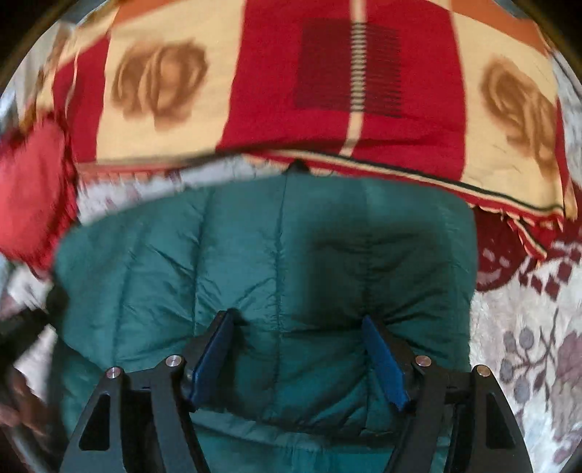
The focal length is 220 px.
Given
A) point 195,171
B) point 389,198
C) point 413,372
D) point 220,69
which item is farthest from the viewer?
point 195,171

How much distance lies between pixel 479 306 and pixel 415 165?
0.15 meters

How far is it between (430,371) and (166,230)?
0.17 metres

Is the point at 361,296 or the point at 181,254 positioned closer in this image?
the point at 361,296

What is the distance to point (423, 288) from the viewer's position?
4.23 inches

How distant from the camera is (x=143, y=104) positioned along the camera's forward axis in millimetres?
208

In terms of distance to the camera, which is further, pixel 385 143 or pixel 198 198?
pixel 385 143

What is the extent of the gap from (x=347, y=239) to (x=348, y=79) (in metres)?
0.18

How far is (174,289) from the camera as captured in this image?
0.408 feet

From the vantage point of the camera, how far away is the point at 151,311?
0.12 meters

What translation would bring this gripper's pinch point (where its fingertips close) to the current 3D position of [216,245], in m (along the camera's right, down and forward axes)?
(-0.048, -0.044, 0.003)

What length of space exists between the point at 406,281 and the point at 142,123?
13.69 inches

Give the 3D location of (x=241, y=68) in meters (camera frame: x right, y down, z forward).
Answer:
(-0.058, -0.209, 0.182)

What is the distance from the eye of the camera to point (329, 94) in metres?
0.18

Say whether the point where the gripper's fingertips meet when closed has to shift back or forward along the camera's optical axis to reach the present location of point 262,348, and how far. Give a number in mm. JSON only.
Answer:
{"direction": "back", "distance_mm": 21}

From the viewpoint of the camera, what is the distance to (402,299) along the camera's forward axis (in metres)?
0.11

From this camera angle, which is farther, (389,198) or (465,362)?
(389,198)

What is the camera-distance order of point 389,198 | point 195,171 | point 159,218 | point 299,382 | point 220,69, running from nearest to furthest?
point 299,382 → point 389,198 → point 159,218 → point 220,69 → point 195,171

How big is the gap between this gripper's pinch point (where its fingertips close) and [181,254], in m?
0.08

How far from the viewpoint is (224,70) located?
0.18m

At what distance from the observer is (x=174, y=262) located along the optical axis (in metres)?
0.13

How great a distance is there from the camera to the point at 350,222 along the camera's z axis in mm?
124

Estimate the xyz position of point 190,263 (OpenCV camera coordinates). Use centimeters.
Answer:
(-6.4, 0.4, 13.1)

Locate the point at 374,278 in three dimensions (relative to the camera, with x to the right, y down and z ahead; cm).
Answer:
(4.2, 1.1, 11.4)

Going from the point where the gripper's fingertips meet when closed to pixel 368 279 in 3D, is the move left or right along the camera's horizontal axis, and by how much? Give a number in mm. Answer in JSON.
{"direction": "right", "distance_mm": 38}

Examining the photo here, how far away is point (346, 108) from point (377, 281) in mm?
178
